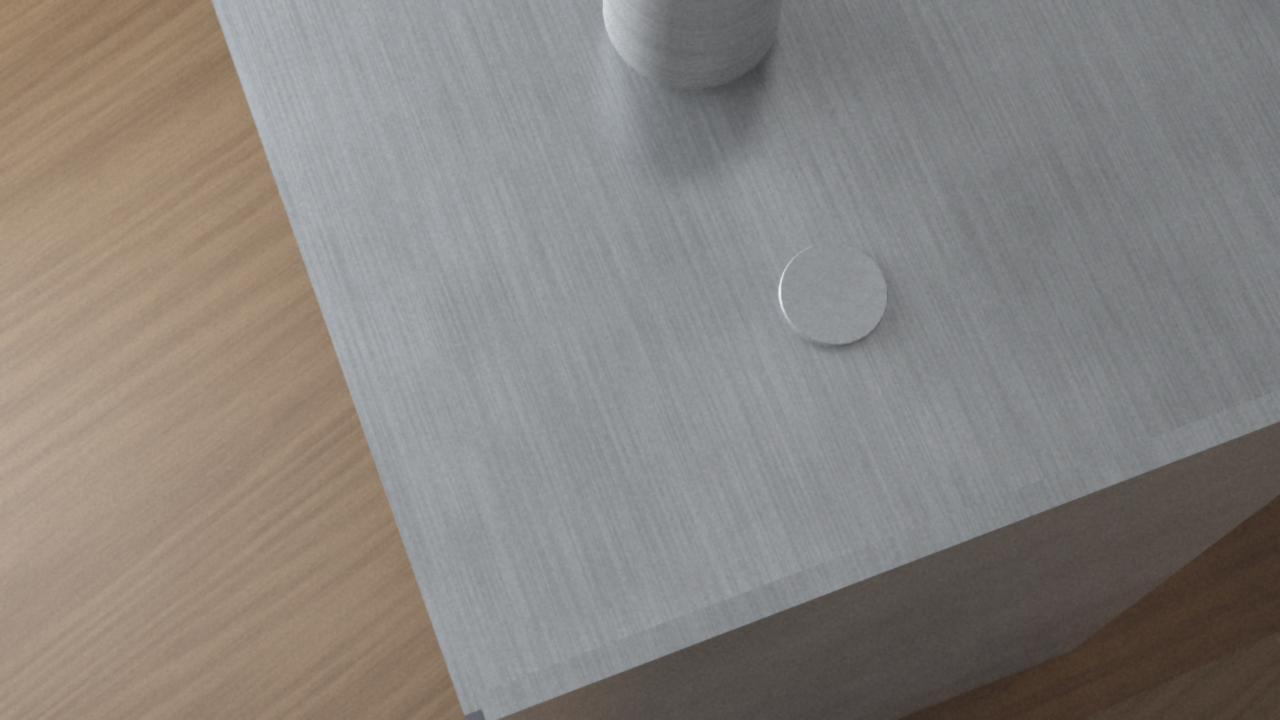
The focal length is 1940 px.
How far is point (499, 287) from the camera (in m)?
0.395
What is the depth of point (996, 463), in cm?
38.5
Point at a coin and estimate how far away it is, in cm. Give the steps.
Pixel: (833, 294)
Opposite edges: (779, 295), (887, 295)
Span in the image = 887 - 779 = 108 px
Physical span: about 2.2 cm
Depth = focal length * physical span / span in the image = 1940 * 2.2 / 108 = 39.5 cm
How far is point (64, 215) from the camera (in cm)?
78.8
